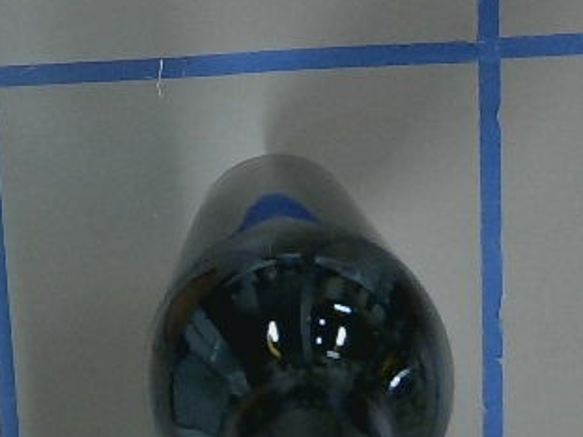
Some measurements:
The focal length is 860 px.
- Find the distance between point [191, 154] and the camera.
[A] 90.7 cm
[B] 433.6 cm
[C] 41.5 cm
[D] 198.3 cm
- [C] 41.5 cm
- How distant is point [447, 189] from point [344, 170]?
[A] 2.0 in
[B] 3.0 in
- [A] 2.0 in
